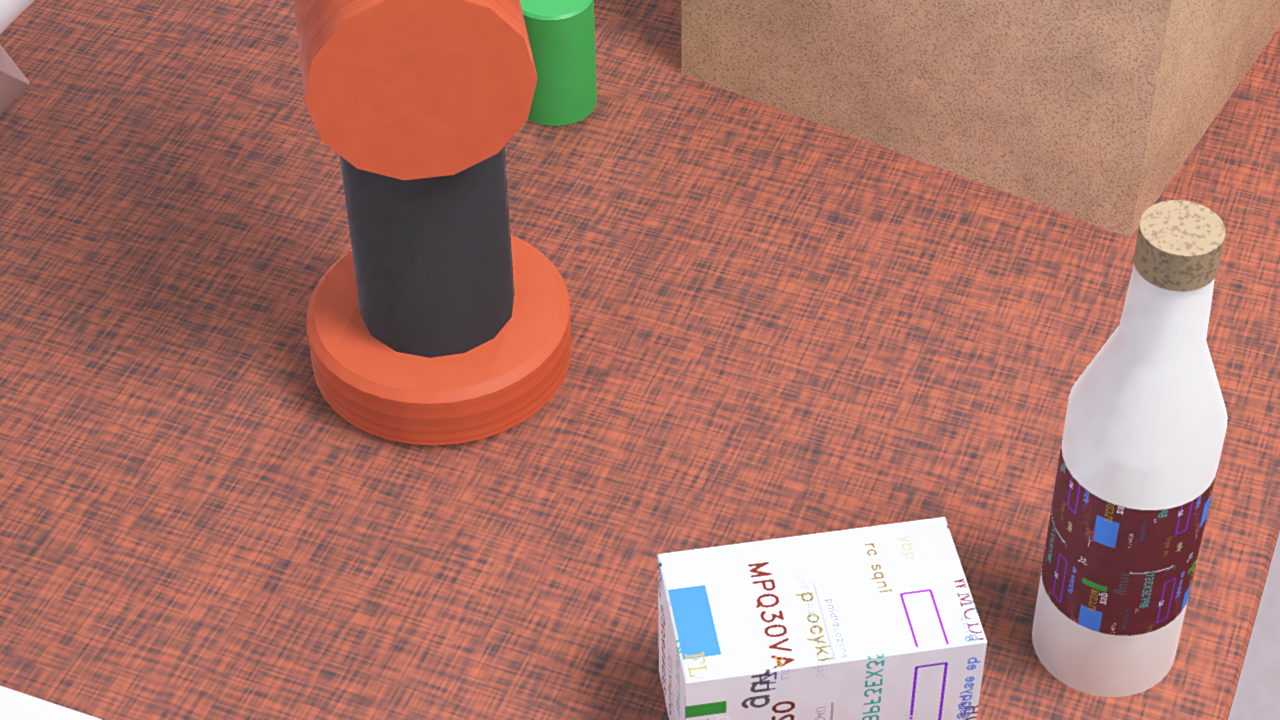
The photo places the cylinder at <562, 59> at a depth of 124 centimetres.
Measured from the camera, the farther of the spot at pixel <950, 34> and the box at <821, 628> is the spot at pixel <950, 34>.
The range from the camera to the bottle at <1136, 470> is 90 centimetres.
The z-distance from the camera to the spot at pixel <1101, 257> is 119 centimetres.
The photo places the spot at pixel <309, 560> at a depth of 105 centimetres.
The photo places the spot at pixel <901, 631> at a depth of 92 centimetres.
